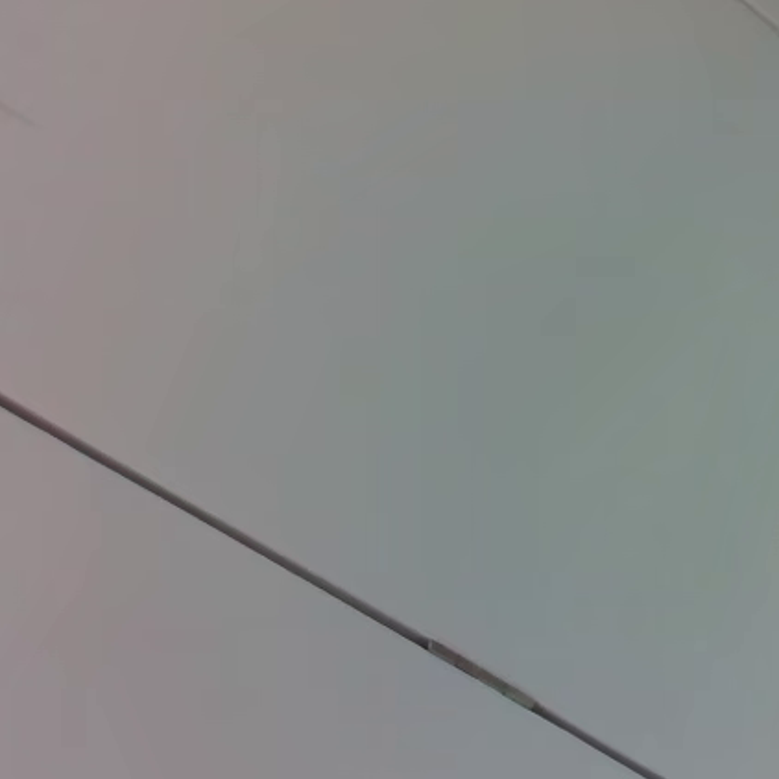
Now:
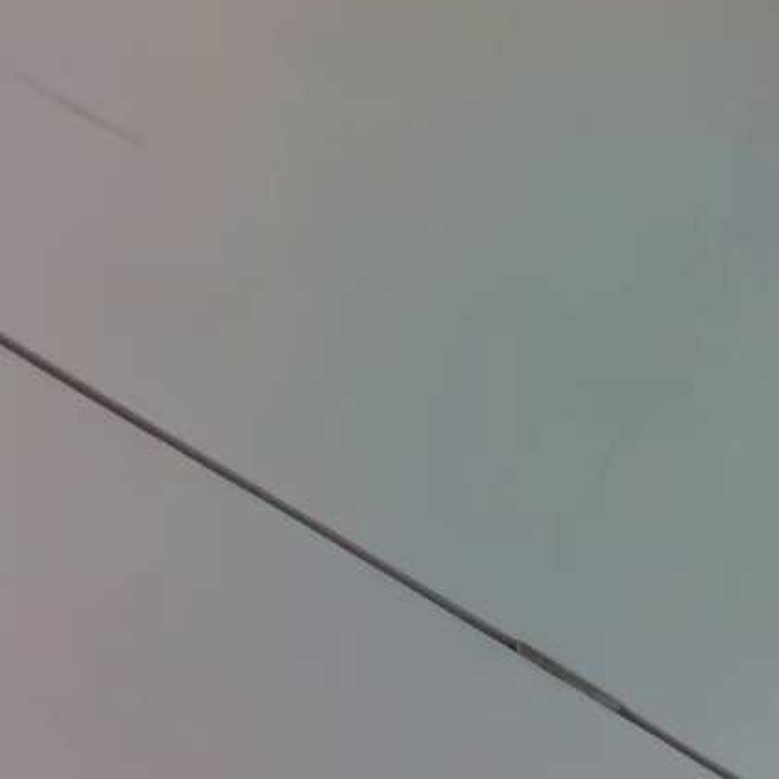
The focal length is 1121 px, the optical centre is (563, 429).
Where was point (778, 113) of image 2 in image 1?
[693, 104]
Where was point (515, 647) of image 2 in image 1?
[428, 646]
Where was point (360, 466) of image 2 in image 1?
[265, 461]
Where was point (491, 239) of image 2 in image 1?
[403, 226]
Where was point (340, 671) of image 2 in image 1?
[243, 674]
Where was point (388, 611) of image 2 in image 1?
[294, 612]
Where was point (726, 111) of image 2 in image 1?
[642, 101]
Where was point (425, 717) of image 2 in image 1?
[333, 720]
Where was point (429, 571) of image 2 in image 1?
[337, 569]
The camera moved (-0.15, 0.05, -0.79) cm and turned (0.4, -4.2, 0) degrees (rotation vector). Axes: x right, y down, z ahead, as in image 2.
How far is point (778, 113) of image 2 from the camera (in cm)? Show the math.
Same point in image 1: (693, 104)
Lens distortion: small
Corrected for the turn = (693, 104) rotated by (-0.4, 4.2, 0) degrees = (777, 109)
Shift in y = 109 - 113 = -4 px, too small to triangulate
Depth by eye ~ 48.5 cm
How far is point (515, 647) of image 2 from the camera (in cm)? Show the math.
Same point in image 1: (428, 646)
Lens distortion: small
Corrected for the turn = (428, 646) rotated by (-0.4, 4.2, 0) degrees = (511, 653)
Shift in y = 653 - 647 = 6 px, too small to triangulate
Depth by eye ~ 40.9 cm
